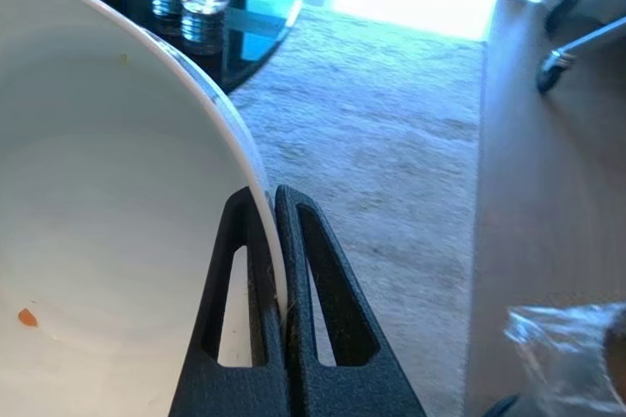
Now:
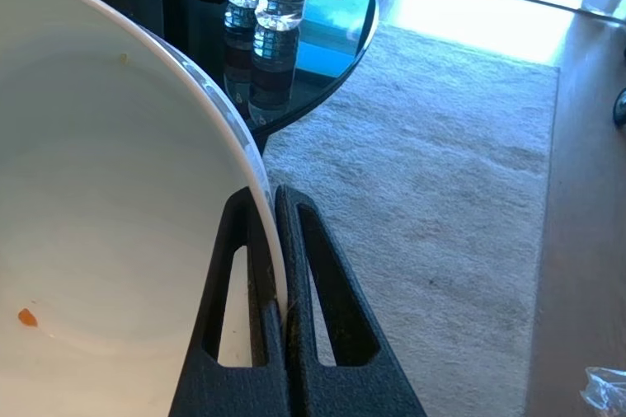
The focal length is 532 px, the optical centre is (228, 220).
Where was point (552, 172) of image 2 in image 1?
[483, 140]
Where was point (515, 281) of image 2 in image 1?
[453, 243]
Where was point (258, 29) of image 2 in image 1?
[185, 14]
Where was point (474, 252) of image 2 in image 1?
[414, 219]
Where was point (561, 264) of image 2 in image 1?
[495, 224]
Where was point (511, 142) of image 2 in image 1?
[444, 114]
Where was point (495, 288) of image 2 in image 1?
[435, 250]
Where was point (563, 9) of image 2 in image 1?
out of view
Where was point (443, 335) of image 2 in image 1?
[388, 299]
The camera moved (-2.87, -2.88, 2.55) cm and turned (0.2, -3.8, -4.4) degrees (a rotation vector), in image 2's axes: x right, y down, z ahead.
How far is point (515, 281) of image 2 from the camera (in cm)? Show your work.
Same point in image 1: (453, 243)
Lens distortion: small
Without the rotation = (453, 243) rotated by (-0.2, 3.8, 4.4) degrees = (493, 265)
Shift in x = 493 - 515 = -22 px
Pixels from centre = 493 - 228 = 265 px
Depth = (focal length * move right - pixels from centre * move ahead) / shift = (532 * (-2.87) - 265 * 2.55) / (-22) = (-1526.84 - 675.75) / (-22) = -2202.59 / (-22) = 100.1 cm
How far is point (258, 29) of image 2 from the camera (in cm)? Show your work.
Same point in image 1: (185, 14)
Lens distortion: small
Without the rotation = (185, 14) rotated by (-0.2, 3.8, 4.4) degrees = (236, 15)
Shift in x = 236 - 258 = -22 px
Pixels from centre = 236 - 228 = 8 px
Depth = (focal length * move right - pixels from centre * move ahead) / shift = (532 * (-2.87) - 8 * 2.55) / (-22) = (-1526.84 - 20.4) / (-22) = -1547.24 / (-22) = 70.3 cm
